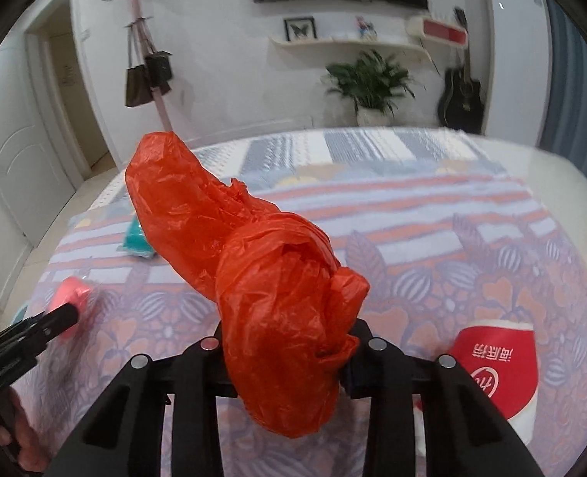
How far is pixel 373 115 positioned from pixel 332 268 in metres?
1.381

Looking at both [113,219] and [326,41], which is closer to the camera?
[113,219]

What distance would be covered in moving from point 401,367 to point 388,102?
4.758 ft

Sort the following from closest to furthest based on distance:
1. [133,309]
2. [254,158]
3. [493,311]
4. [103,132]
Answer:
[493,311] < [133,309] < [254,158] < [103,132]

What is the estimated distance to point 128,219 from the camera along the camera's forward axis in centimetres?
25.6

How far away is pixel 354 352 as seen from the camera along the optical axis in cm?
7.1

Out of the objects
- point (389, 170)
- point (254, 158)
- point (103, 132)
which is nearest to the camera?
point (389, 170)

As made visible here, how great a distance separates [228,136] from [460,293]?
165.1cm

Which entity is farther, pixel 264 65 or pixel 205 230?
pixel 264 65

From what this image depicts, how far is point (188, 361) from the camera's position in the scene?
6.3 centimetres

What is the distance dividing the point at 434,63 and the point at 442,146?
1.541 metres

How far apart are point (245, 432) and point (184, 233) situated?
4.40 inches

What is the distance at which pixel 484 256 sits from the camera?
0.499 ft

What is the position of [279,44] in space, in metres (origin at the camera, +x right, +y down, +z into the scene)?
(-0.080, -1.131, 1.039)

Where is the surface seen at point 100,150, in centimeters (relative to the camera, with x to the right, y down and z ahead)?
(-250.4, -115.6, 215.7)

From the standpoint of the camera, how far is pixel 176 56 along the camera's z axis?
40.68 inches

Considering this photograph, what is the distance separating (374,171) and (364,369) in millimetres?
241

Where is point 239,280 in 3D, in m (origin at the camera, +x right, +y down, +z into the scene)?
(-0.015, 0.012, 0.066)

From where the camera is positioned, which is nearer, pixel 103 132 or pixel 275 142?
pixel 275 142

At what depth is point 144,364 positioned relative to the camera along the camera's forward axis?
0.190 ft

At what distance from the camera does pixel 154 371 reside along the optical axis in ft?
0.201

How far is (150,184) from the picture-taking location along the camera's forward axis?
3.29 inches

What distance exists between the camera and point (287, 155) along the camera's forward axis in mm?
323
